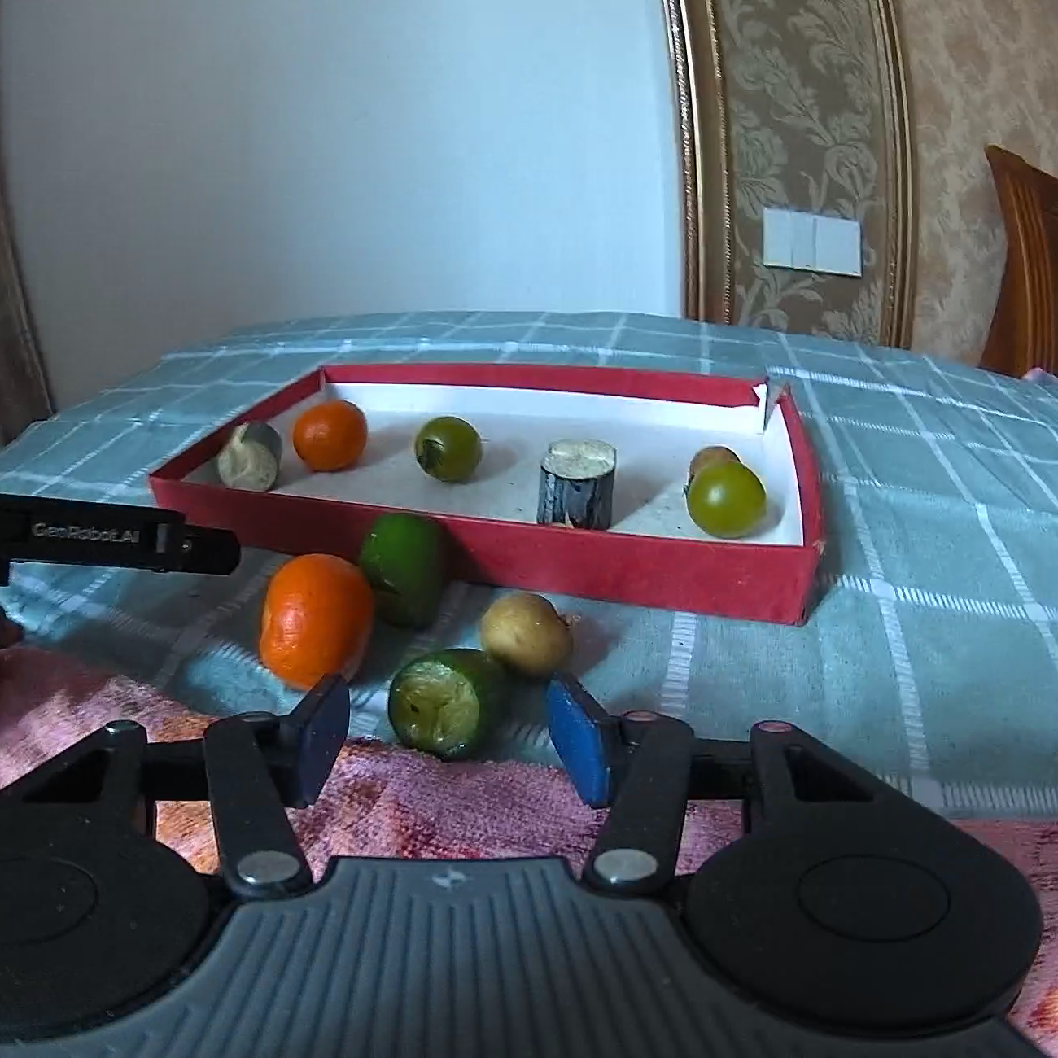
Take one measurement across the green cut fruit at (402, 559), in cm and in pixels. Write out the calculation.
Physical size ≈ 4.2 cm
Edges: (397, 626), (406, 513)
Size in pixels = √((406 - 397)² + (626 - 513)²) = 113 px
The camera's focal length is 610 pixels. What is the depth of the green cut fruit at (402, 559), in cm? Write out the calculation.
Depth = focal length · physical size / size in pixels = 610 · 4.2 / 113 = 22.7 cm
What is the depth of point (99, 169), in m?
0.836
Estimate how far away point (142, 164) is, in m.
0.833
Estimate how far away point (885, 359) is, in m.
0.489
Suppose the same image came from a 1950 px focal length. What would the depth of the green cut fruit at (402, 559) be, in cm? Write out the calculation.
Depth = focal length · physical size / size in pixels = 1950 · 4.2 / 113 = 72.5 cm
